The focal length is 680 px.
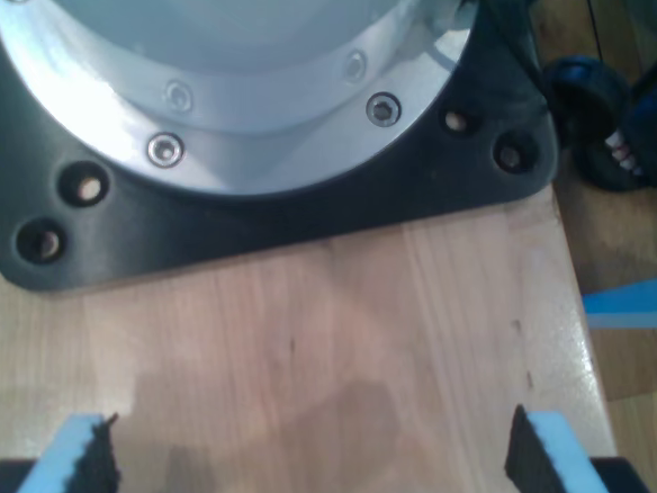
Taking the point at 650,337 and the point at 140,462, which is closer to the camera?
the point at 140,462

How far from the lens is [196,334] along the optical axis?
178 mm

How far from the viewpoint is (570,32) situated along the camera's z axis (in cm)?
108.1

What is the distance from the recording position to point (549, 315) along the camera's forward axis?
0.605ft

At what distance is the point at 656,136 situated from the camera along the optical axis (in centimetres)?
103.0

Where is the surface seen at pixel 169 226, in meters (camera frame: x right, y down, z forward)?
(-0.041, -0.005, 0.177)

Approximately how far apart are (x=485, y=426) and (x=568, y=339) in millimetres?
32

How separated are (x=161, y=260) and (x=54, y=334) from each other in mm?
33

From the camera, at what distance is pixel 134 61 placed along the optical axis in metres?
0.149

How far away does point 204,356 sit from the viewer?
0.178 meters

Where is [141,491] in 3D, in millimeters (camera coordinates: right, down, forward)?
(-47, 61, 174)

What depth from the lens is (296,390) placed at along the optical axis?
0.179m

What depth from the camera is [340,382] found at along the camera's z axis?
18.0 centimetres

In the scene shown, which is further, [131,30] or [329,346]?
[329,346]

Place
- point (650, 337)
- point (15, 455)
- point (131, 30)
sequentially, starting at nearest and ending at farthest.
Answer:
1. point (131, 30)
2. point (15, 455)
3. point (650, 337)

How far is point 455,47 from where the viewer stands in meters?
0.172

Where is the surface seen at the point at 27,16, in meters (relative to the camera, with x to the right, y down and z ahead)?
(-0.073, -0.056, 0.167)

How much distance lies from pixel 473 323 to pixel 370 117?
2.40 inches

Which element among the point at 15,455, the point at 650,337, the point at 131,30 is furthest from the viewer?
the point at 650,337

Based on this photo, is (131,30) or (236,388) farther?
(236,388)

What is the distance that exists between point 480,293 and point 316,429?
5.6 cm

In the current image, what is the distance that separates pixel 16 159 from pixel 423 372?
0.386 ft

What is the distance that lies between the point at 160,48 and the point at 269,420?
9.5 centimetres
